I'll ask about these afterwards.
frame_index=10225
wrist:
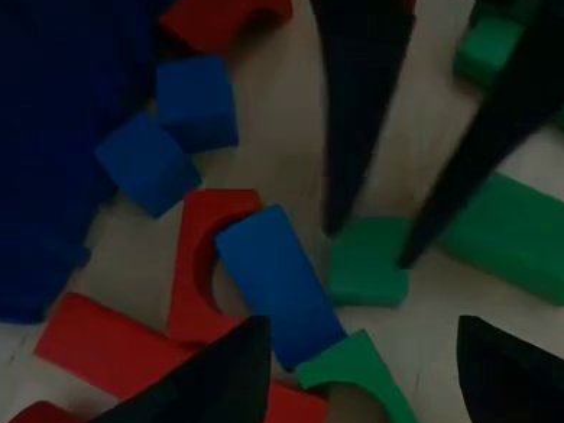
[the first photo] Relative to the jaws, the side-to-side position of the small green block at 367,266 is 0.006 m right.
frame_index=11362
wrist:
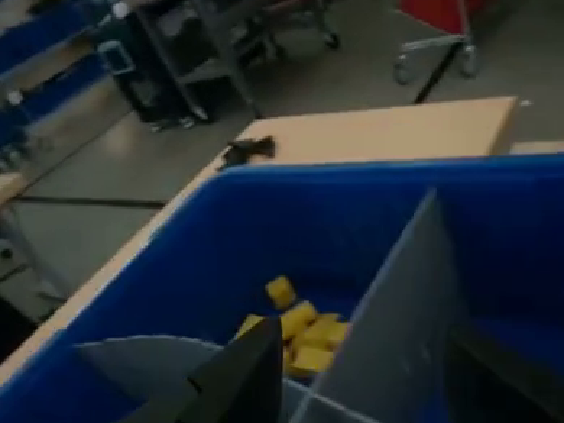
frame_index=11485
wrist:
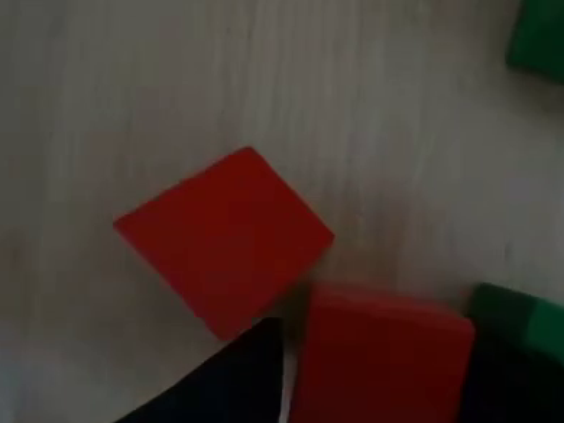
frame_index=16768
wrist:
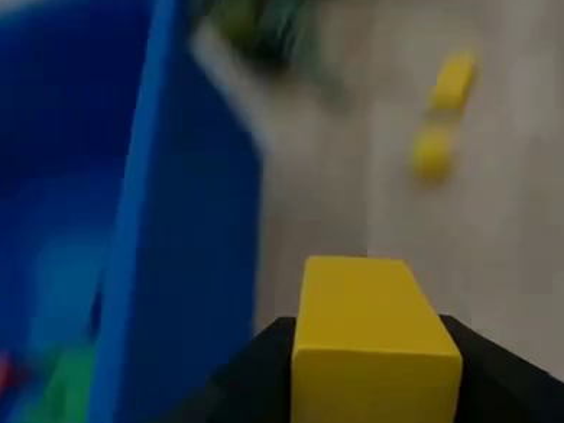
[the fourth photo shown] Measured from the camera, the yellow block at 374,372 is 0.078 m away.
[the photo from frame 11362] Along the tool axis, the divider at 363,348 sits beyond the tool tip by 0.207 m.
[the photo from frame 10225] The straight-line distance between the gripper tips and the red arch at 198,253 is 0.097 m.
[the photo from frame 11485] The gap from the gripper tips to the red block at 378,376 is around 0.026 m.
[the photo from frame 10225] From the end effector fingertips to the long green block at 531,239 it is 0.099 m.
